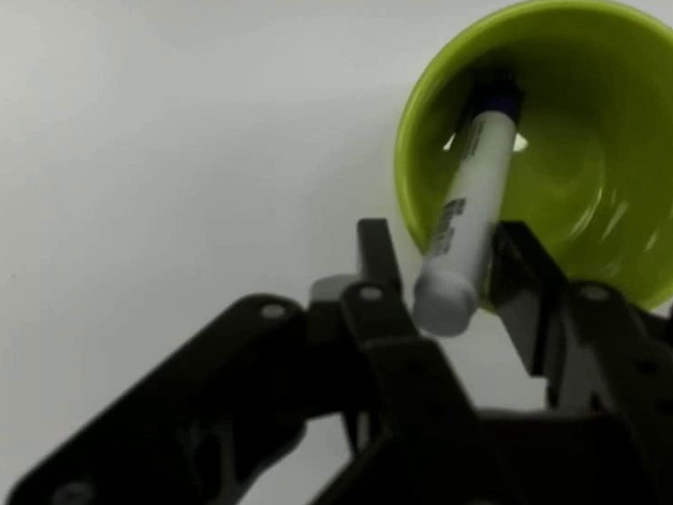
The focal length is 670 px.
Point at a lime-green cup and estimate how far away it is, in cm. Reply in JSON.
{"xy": [623, 176], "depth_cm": 23.3}
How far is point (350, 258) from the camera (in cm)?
27.1
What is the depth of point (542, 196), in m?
0.253
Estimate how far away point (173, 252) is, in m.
0.279
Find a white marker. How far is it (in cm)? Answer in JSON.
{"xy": [448, 286], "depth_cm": 15.0}
